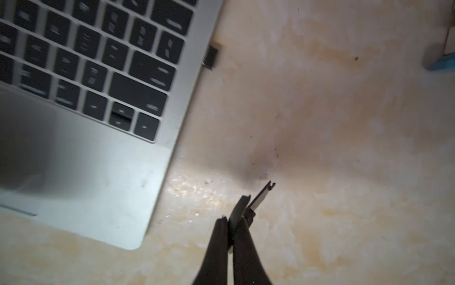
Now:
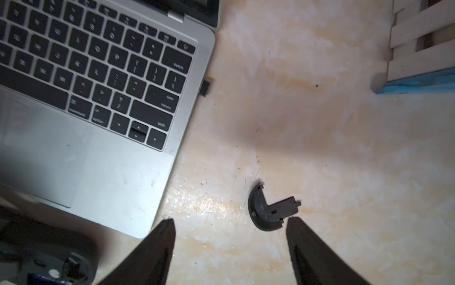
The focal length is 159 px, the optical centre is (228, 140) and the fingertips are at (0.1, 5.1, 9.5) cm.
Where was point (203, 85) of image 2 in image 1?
[209, 54]
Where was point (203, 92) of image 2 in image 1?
[208, 63]
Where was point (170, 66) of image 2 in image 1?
[162, 23]
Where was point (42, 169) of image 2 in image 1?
out of view
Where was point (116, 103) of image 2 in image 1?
[87, 77]
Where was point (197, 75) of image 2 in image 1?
[200, 38]
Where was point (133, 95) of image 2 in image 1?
[111, 65]
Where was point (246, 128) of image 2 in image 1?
[263, 113]
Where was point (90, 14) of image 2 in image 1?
out of view
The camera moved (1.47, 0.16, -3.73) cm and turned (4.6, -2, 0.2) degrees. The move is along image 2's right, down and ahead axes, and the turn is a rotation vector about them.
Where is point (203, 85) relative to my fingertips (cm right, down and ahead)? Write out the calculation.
In image 1: (209, 54)
Lens distortion: small
Corrected for the turn = (209, 54) rotated by (-4.6, 2, -0.2) degrees = (215, 70)
Shift in y = 70 - 85 = -15 px
Pixels from centre = 70 - 140 = -70 px
Depth = (focal length * move down - pixels from centre * move ahead) / shift = (159 * 0.16 - (-70) * (-3.73)) / (-15) = (25.44 - 261.1) / (-15) = -235.66 / (-15) = 15.7 cm
Right of the camera ~ -2.5 cm
Down from the camera ~ -5.0 cm
Offset = (right, down, depth) - fingertips = (-2.5, -5.0, 15.7) - (0.1, 5.1, 9.5) = (-2.6, -10.1, 6.2) cm
Between the fingers? no
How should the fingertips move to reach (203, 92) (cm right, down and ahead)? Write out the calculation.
In image 1: (208, 63)
Lens distortion: small
Corrected for the turn = (208, 63) rotated by (-4.6, 2, -0.2) degrees = (214, 79)
Shift in y = 79 - 92 = -13 px
Pixels from centre = 79 - 140 = -61 px
Depth = (focal length * move down - pixels from centre * move ahead) / shift = (159 * 0.16 - (-61) * (-3.73)) / (-13) = (25.44 - 227.53) / (-13) = -202.09 / (-13) = 15.5 cm
Right of the camera ~ -2.5 cm
Down from the camera ~ -4.4 cm
Offset = (right, down, depth) - fingertips = (-2.5, -4.4, 15.5) - (0.1, 5.1, 9.5) = (-2.6, -9.5, 6.0) cm
Between the fingers? no
